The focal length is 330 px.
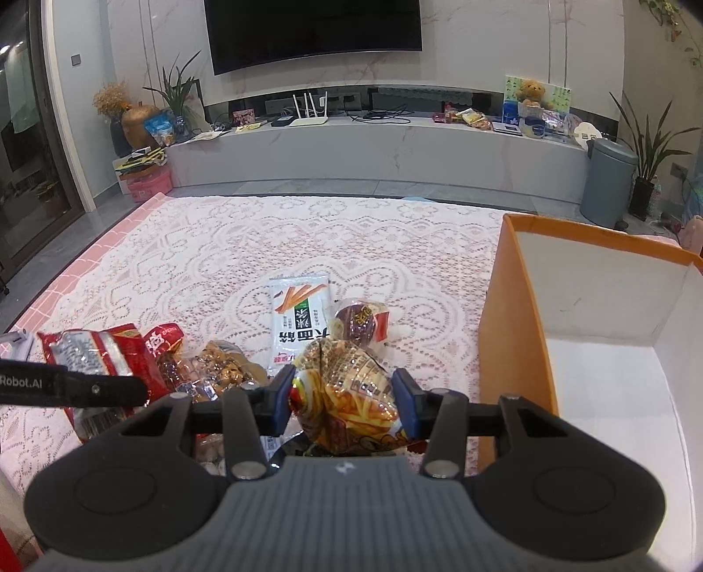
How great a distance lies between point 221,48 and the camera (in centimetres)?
145.3

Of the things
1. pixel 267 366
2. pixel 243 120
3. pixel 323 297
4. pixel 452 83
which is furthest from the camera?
pixel 243 120

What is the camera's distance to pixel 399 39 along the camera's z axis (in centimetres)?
126.0

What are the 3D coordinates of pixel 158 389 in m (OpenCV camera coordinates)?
(-0.135, 0.066, 0.199)

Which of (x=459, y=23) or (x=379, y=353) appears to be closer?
(x=379, y=353)

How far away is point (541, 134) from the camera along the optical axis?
4.193ft

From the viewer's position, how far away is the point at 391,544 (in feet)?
0.125

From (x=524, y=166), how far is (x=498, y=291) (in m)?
1.508

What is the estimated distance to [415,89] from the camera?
1.542 meters

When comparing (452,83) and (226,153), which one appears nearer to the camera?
(452,83)

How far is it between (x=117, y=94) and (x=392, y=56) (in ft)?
6.795

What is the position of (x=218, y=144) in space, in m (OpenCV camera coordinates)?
(-0.797, -0.921, 1.754)

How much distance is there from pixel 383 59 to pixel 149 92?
5.704 ft

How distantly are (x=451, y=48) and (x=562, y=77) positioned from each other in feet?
2.029

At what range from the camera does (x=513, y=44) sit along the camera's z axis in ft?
3.773

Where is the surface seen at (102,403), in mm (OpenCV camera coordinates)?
(-126, 55, 128)

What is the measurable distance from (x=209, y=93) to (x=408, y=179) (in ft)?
4.809

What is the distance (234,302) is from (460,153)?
4.778 feet

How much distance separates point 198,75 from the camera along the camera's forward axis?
5.498 ft

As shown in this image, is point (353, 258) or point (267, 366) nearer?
point (267, 366)

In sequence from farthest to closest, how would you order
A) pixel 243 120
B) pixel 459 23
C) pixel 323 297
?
pixel 243 120 > pixel 459 23 > pixel 323 297

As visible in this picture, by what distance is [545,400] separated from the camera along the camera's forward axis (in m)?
0.111

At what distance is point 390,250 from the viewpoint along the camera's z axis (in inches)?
15.64
